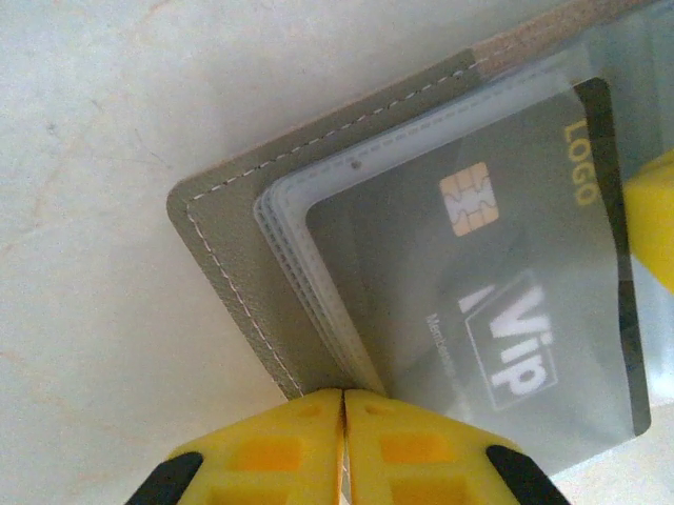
Operator: Find the depth of the grey card holder at (x=237, y=263). Tell me briefly.
Robot: I'd say 7.6 cm.
Operator: What's the z-distance of the spot at pixel (x=121, y=397) from the camera? Tell me briefly.
Robot: That's 8.2 cm.
Operator: distance camera the dark credit card at (x=506, y=274)
Tell me briefly.
Robot: 7.9 cm.
Operator: Camera-to-spot at pixel (x=418, y=223) range? Tell me briefly.
Robot: Around 7.2 cm.
Operator: The grey card holder at (x=237, y=263) and the dark credit card at (x=506, y=274): distance? Tell me briefly.
Robot: The distance is about 5.1 cm.
